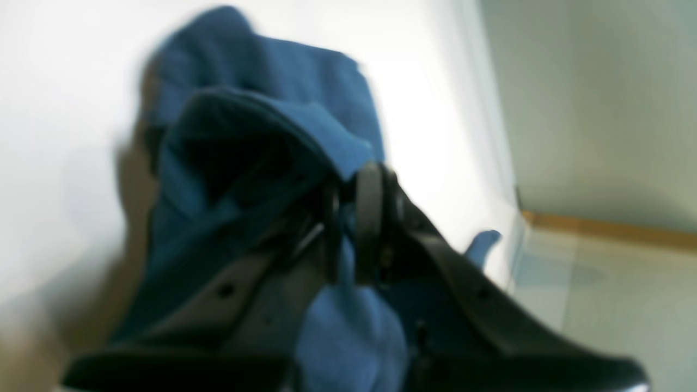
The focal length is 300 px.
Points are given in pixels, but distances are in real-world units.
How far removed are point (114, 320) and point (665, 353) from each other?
0.809 metres

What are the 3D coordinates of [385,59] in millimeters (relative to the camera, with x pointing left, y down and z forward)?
(-28, -123, 259)

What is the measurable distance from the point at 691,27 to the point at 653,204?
31.3cm

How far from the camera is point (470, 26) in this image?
38.5 centimetres

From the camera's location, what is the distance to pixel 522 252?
0.740m

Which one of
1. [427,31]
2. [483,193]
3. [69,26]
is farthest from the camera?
[483,193]

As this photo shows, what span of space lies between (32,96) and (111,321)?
0.093 meters

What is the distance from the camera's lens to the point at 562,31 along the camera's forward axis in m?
0.365

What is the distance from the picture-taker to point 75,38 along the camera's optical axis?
0.113 m

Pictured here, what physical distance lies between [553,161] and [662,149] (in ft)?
0.463

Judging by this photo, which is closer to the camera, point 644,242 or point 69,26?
point 69,26

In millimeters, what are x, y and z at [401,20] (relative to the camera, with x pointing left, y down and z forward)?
(-43, -164, 272)

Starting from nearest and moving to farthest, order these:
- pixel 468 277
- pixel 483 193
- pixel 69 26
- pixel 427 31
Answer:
pixel 468 277 < pixel 69 26 < pixel 427 31 < pixel 483 193

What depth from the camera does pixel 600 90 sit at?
39.6 centimetres

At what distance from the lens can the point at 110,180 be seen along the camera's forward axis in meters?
0.124

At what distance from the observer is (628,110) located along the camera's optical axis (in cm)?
39.8

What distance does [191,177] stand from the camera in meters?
0.127

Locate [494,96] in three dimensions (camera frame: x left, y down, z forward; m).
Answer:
(-0.225, -0.165, 0.474)

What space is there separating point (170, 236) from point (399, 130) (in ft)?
0.699

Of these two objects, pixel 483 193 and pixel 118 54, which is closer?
pixel 118 54

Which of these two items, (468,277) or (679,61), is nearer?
(468,277)

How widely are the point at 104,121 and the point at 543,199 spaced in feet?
2.327

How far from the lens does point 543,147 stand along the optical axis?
517 mm
